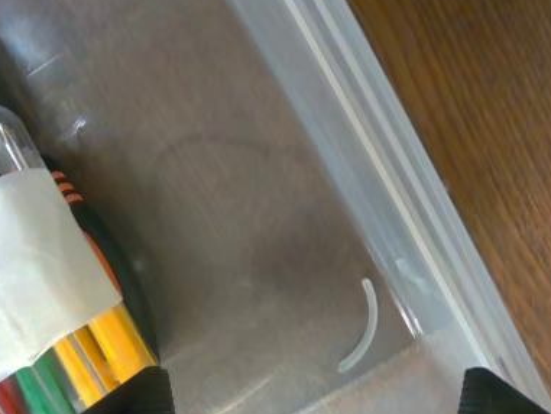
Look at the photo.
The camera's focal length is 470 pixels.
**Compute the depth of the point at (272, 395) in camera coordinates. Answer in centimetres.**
Approx. 18.8 cm

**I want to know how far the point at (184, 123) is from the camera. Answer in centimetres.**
Approx. 18.2 cm

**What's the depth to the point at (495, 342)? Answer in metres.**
Approx. 0.180 m

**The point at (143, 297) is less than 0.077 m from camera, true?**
Nope

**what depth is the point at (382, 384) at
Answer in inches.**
Approx. 7.3 in

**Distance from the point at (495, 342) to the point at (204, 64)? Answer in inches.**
Approx. 6.2 in

